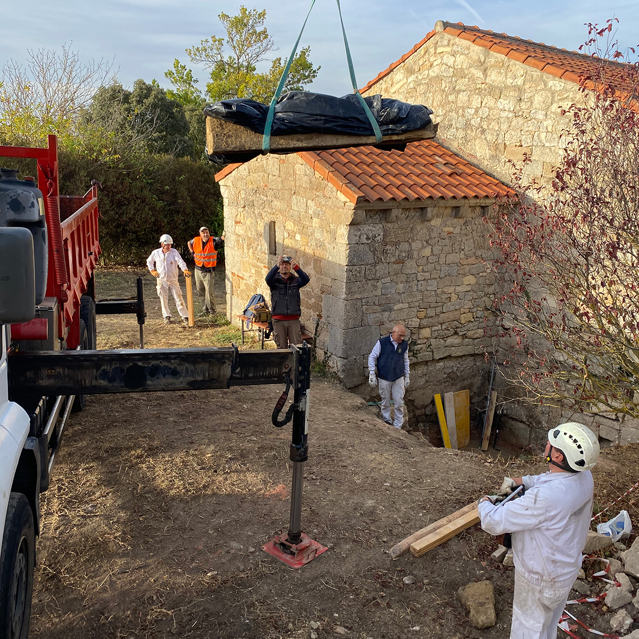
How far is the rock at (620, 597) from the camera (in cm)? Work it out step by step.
Endpoints: (604, 597), (632, 597)
Real span ≈ 18.9 cm
Span in pixels = 632 - 604 = 28 px
Focal length ≈ 570 px
Distance from the camera = focal length * real span / span in pixels = 570 * 18.9 / 28 = 384.8 cm
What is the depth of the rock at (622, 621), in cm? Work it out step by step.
Endpoints: (613, 630), (629, 614)
Real span ≈ 14.2 cm
Span in pixels = sqrt((629 - 613)^2 + (630 - 614)^2) = 23 px
Distance from the camera = focal length * real span / span in pixels = 570 * 14.2 / 23 = 351.9 cm
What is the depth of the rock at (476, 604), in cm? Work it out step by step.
Endpoints: (480, 581), (480, 629)
Real span ≈ 31.7 cm
Span in pixels = 629 - 581 = 48 px
Distance from the camera = focal length * real span / span in pixels = 570 * 31.7 / 48 = 376.4 cm
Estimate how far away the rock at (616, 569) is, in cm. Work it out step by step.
Endpoints: (612, 558), (612, 580)
Real span ≈ 15.7 cm
Span in pixels = 580 - 558 = 22 px
Distance from the camera = focal length * real span / span in pixels = 570 * 15.7 / 22 = 406.8 cm
